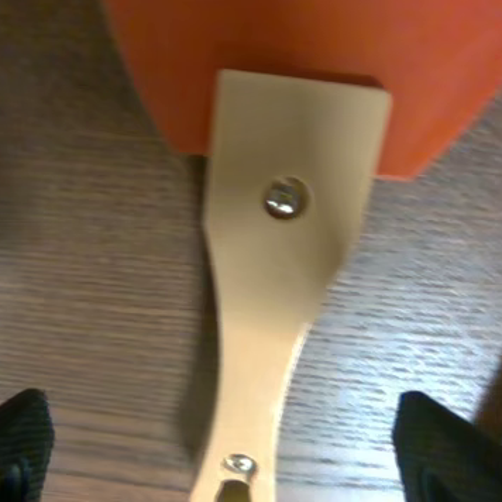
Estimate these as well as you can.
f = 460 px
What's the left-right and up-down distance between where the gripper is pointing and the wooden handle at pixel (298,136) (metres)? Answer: 0.016 metres right and 0.053 metres up.
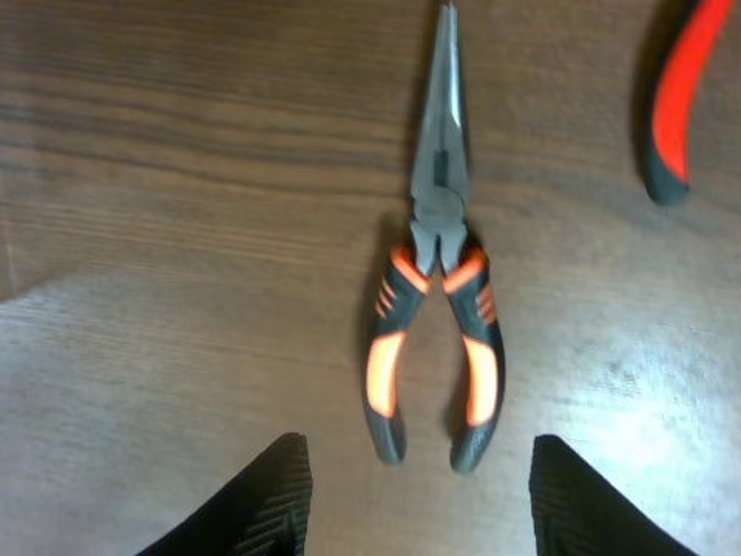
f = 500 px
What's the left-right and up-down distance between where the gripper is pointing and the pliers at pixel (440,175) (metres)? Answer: 0.007 metres right and 0.033 metres up.
